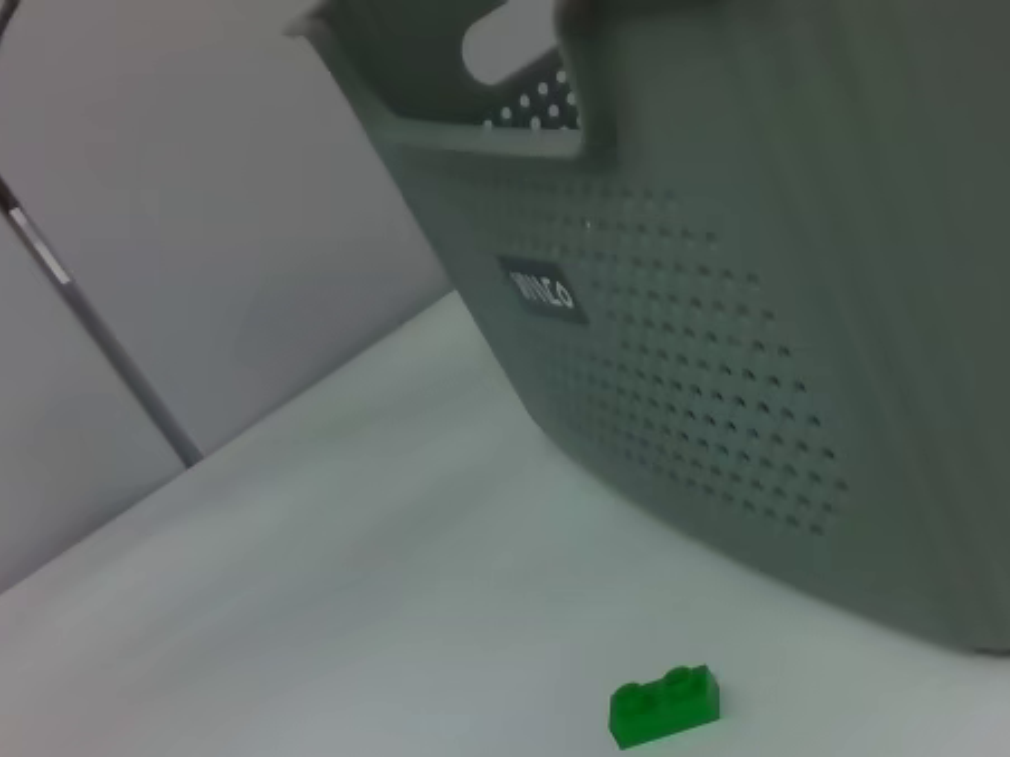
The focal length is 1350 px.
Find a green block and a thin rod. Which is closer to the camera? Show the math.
Green block: at (662, 706), depth ≈ 39.3 cm
Thin rod: at (56, 269), depth ≈ 75.6 cm
Compare the depths: 39.3 < 75.6
Answer: green block
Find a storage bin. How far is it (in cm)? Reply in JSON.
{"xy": [903, 336], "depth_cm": 29.3}
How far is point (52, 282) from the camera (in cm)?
75.7
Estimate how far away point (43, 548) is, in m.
0.80
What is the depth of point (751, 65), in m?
0.27
